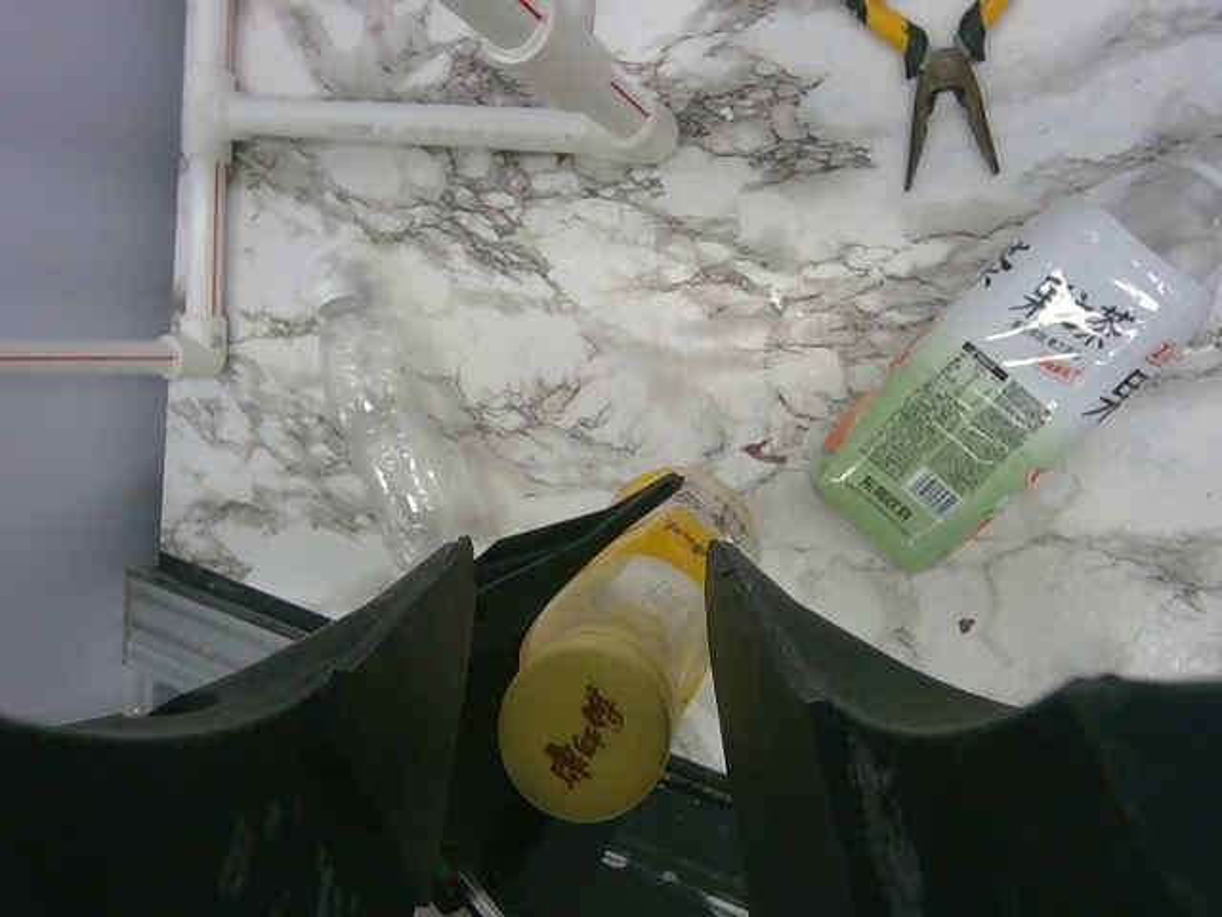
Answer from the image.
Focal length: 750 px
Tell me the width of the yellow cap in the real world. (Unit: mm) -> 29 millimetres
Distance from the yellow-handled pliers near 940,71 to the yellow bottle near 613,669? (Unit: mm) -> 383 millimetres
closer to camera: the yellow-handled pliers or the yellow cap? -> the yellow cap
